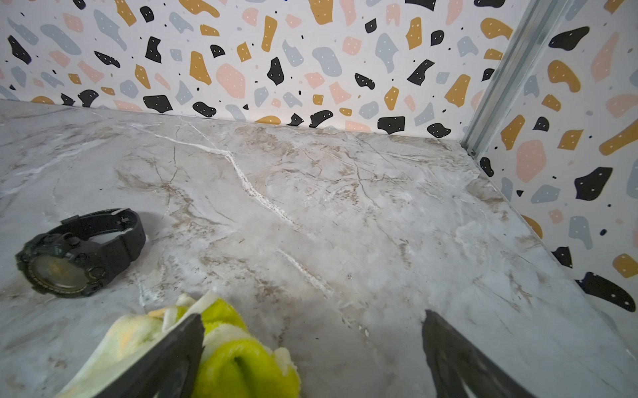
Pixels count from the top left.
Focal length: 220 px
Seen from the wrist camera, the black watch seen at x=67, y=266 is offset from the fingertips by 7 in to the left.
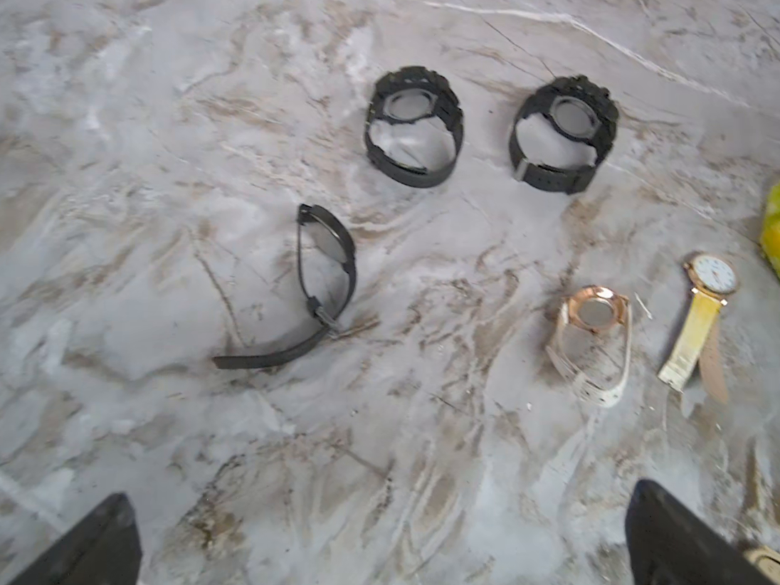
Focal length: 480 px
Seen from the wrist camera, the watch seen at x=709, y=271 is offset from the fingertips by 9 in to the right.
